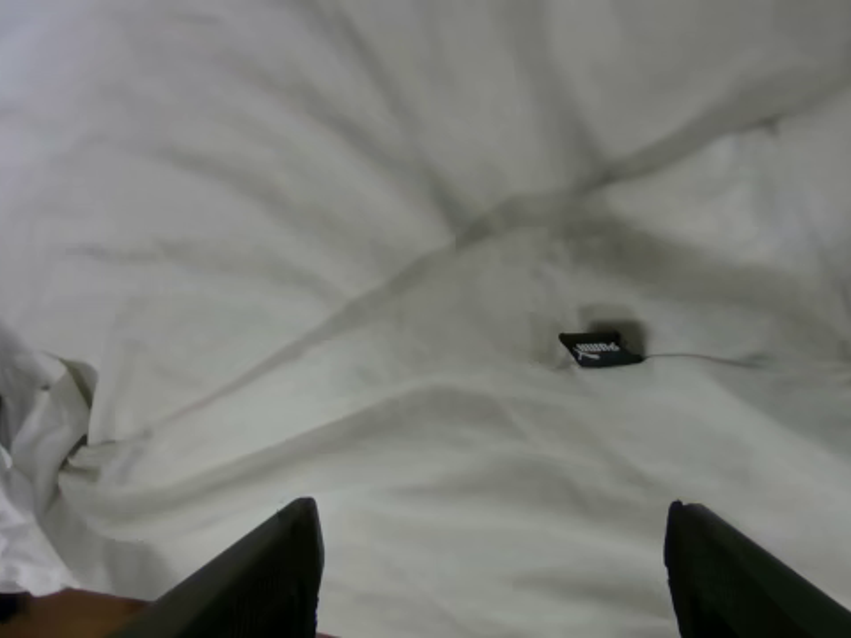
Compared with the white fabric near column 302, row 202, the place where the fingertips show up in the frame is lower.
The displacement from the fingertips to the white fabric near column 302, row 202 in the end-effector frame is 6.9 cm left, 2.6 cm up and 11.8 cm forward.
